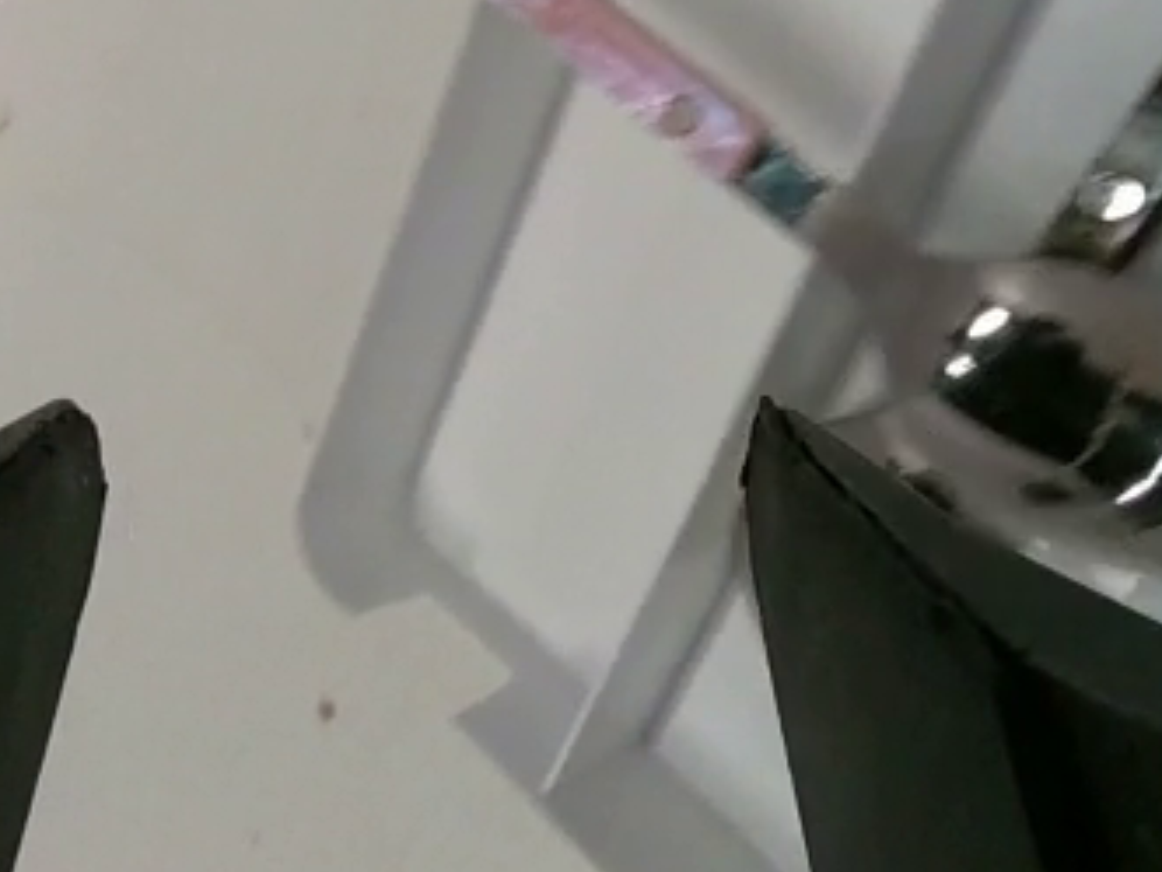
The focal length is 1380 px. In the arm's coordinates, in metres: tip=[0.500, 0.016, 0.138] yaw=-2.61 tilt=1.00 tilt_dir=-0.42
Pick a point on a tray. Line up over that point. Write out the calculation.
Tray: pixel (428, 309)
Spot straight below the gripper: (892, 329)
Error right in the image ~ -0.101 m
Error up in the image ~ -0.006 m
Image right, in the arm's axes = (cos(yaw), sin(yaw)) = (cos(-2.61), sin(-2.61)) = (-0.862, -0.507)
Image up, in the arm's axes = (-sin(yaw), cos(yaw)) = (0.507, -0.862)
Move = error right * image right + error up * image up = -0.101 * (-0.862, -0.507) + (-0.006) * (0.507, -0.862) = (0.084, 0.056) m
New position = tip + move = (0.500, 0.016) + (0.084, 0.056) = (0.584, 0.072) m
Length of the move = sqrt(0.084**2 + 0.056**2) = 0.101 m
Lined up before moving (within 0.02 m)? 0.101 >= 0.02, so no
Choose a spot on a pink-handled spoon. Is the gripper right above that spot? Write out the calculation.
Pink-handled spoon: pixel (761, 166)
Spot straight below the gripper: (892, 329)
Error right in the image ~ -0.017 m
Error up in the image ~ 0.027 m
Image right, in the arm's axes = (cos(yaw), sin(yaw)) = (cos(-2.61), sin(-2.61)) = (-0.862, -0.507)
Image up, in the arm's axes = (-sin(yaw), cos(yaw)) = (0.507, -0.862)
Move = error right * image right + error up * image up = -0.017 * (-0.862, -0.507) + 0.027 * (0.507, -0.862) = (0.028, -0.015) m
New position = tip + move = (0.500, 0.016) + (0.028, -0.015) = (0.528, 0.001) m
Length of the move = sqrt(0.028**2 + (-0.015)**2) = 0.032 m
Lined up (within 0.02 m)? 0.032 >= 0.02, so no
